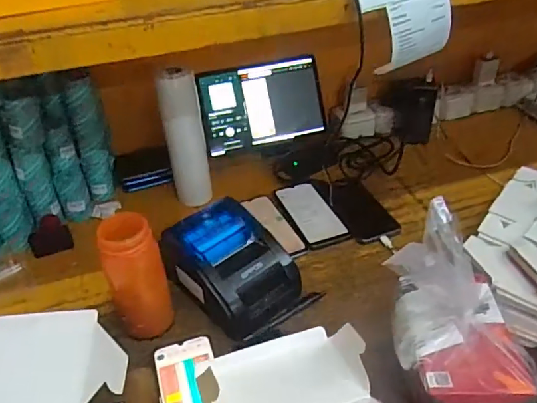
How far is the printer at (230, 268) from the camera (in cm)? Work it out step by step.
Opposite edges: (182, 219), (276, 315)
Real size across the view: about 19.3 cm
Apparent size = sqrt((276 - 182)^2 + (315 - 219)^2) = 134 px
Focal length: about 490 px
Depth = focal length * real size / apparent size = 490 * 19.3 / 134 = 70.6 cm
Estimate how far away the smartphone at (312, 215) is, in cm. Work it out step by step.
Opposite edges: (293, 186), (332, 243)
Real size across the view: about 12.1 cm
Apparent size = sqrt((332 - 293)^2 + (243 - 186)^2) = 69 px
Depth = focal length * real size / apparent size = 490 * 12.1 / 69 = 85.9 cm
